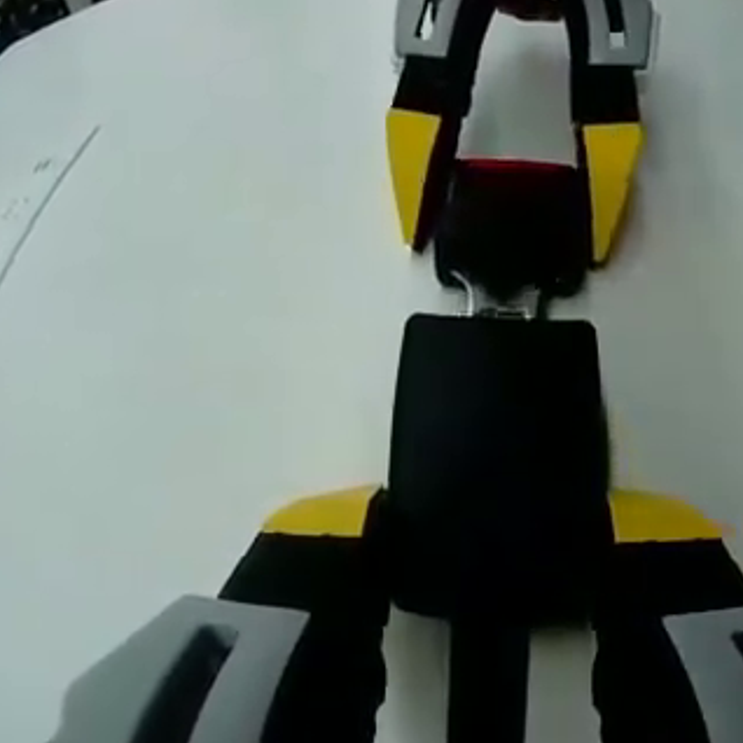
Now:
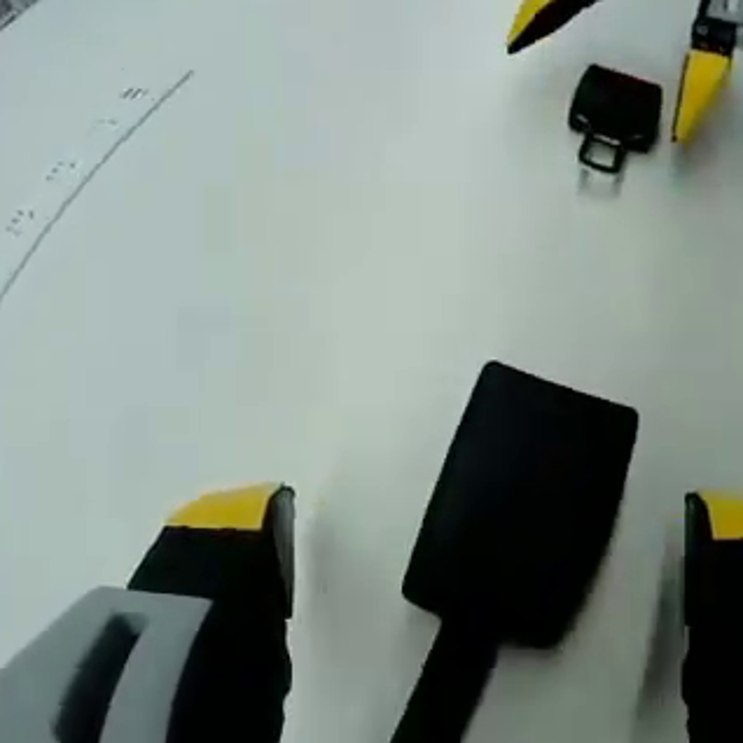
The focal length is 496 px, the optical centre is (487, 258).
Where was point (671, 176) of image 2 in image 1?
hidden
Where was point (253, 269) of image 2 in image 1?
[178, 302]
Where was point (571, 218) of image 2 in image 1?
hidden
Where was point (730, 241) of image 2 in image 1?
[665, 159]
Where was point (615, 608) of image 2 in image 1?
hidden
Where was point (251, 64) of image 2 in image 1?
[150, 108]
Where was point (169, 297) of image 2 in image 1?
[103, 351]
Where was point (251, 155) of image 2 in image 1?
[160, 192]
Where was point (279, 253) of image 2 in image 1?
[200, 279]
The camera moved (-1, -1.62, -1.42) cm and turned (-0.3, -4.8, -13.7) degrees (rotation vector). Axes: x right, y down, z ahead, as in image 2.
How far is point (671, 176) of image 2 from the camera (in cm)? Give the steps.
Match in image 1: hidden, so can't triangulate
Depth ≈ 25.4 cm
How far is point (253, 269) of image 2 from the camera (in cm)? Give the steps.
Match in image 1: (178, 302)
Lens distortion: too large to triangulate
Depth ≈ 19.3 cm
